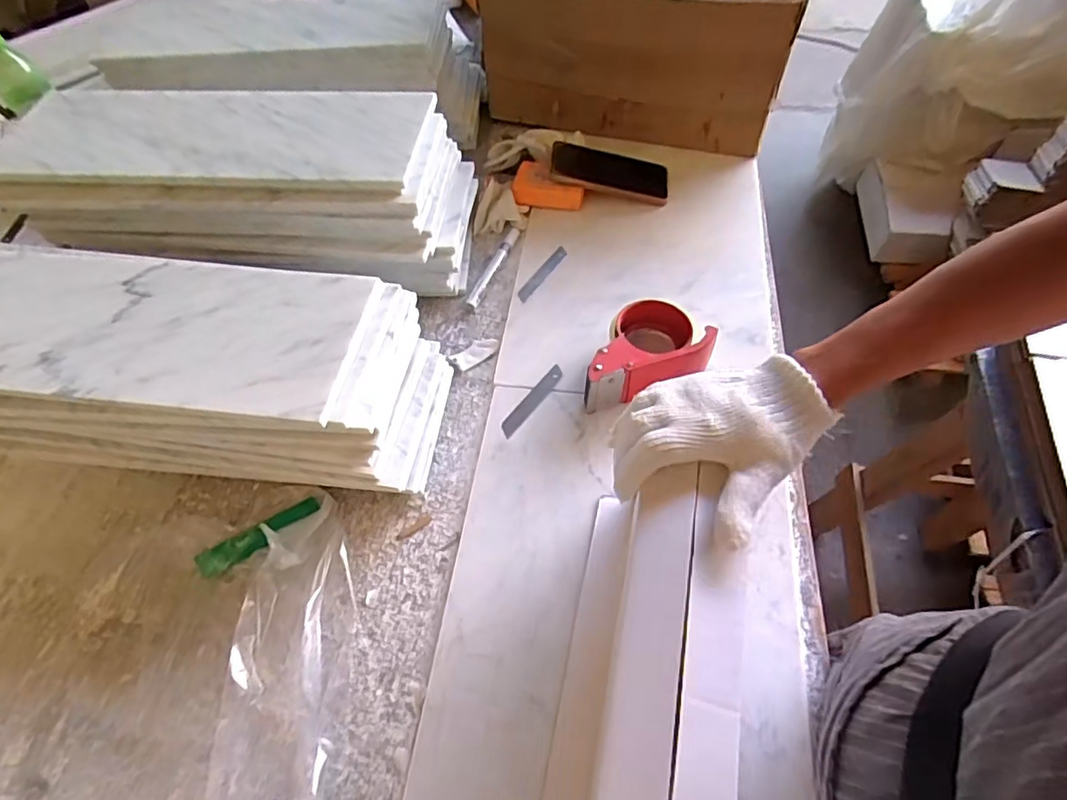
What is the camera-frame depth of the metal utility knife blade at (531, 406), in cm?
62.7
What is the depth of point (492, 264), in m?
0.738
